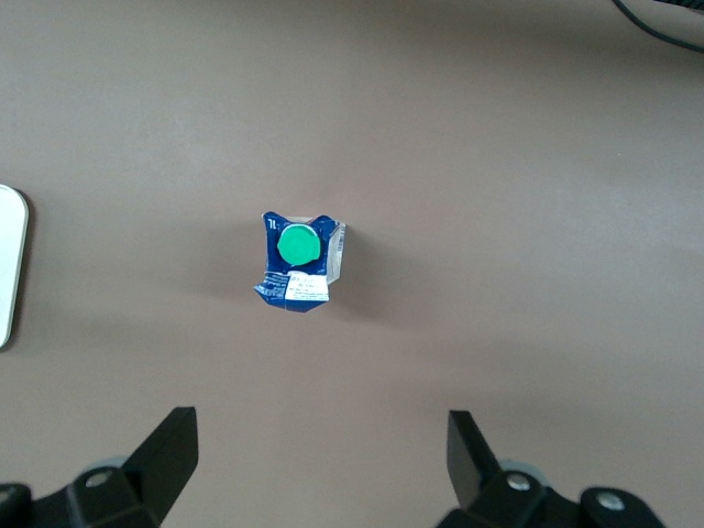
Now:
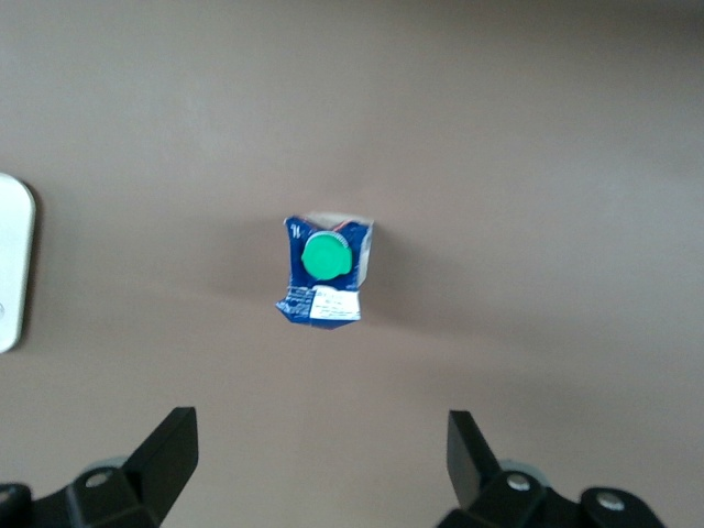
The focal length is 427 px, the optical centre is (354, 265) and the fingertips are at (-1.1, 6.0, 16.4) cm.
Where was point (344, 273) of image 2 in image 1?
[315, 259]
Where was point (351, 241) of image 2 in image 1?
[321, 231]
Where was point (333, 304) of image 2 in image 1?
[305, 286]
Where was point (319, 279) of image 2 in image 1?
[293, 266]
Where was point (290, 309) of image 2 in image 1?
[267, 292]
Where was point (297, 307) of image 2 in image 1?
[273, 290]
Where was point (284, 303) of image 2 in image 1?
[261, 286]
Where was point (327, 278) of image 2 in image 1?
[299, 264]
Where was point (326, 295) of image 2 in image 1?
[299, 279]
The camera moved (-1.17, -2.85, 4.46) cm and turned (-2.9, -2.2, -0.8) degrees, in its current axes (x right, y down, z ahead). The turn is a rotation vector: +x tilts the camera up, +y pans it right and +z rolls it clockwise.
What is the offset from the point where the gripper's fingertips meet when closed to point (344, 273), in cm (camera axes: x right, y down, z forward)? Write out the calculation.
In image 1: (315, 259)
Lens distortion: small
With the camera's turn undone = (315, 259) rotated by (2.9, 2.2, 0.8) degrees = (332, 237)
Disparity in y = 237 - 273 = -36 px
Pixels from centre = 237 - 265 = -28 px
Depth = (focal length * move down - pixels from centre * move ahead) / disparity = (427 * (-2.85) - (-28) * 4.46) / (-36) = (-1216.95 - (-124.88)) / (-36) = -1092.07 / (-36) = 30.3 cm
Right of the camera = (x - centre x) * depth / focal length = (344 - 354) * 30.3 / 427 = -0.7 cm
Down from the camera = (y - centre y) * depth / focal length = (273 - 265) * 30.3 / 427 = 0.6 cm
Offset = (right, down, depth) - fingertips = (-0.7, 0.6, 30.3) - (-1.1, 6.0, 16.4) = (0.4, -5.4, 13.9) cm
Between the fingers? no
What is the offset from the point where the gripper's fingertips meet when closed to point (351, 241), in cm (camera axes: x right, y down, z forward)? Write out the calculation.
In image 1: (321, 231)
Lens distortion: small
With the camera's turn undone = (321, 231) rotated by (2.9, 2.2, 0.8) degrees = (338, 209)
Disparity in y = 209 - 241 = -32 px
Pixels from centre = 209 - 265 = -56 px
Depth = (focal length * move down - pixels from centre * move ahead) / disparity = (427 * (-2.85) - (-56) * 4.46) / (-32) = (-1216.95 - (-249.76)) / (-32) = -967.19 / (-32) = 30.2 cm
Right of the camera = (x - centre x) * depth / focal length = (351 - 354) * 30.2 / 427 = -0.2 cm
Down from the camera = (y - centre y) * depth / focal length = (241 - 265) * 30.2 / 427 = -1.7 cm
Offset = (right, down, depth) - fingertips = (-0.2, -1.7, 30.2) - (-1.1, 6.0, 16.4) = (0.9, -7.7, 13.8) cm
Between the fingers? no
